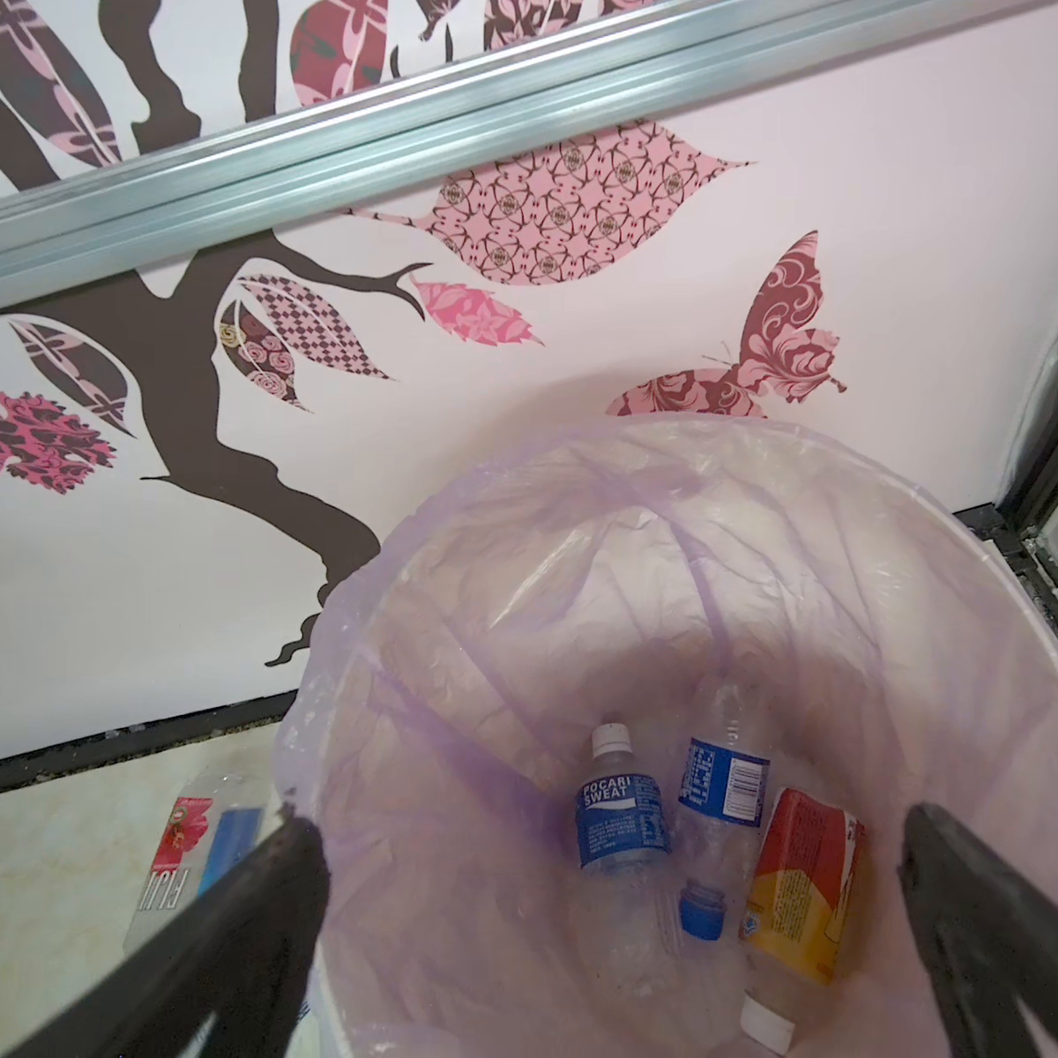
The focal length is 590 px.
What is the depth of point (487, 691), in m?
0.33
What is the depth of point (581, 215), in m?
0.32
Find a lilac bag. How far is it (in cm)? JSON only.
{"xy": [662, 548], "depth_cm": 34.2}
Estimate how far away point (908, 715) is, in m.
0.29
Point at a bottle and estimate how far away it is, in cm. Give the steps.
Pixel: (726, 769)
Opposite edges: (682, 807), (762, 817)
Size in pixels = √((762 − 682)² + (817 − 807)²) = 81 px
True size ≈ 5.4 cm
Depth = focal length × true size ÷ size in pixels = 590 × 5.4 ÷ 81 = 39.3 cm
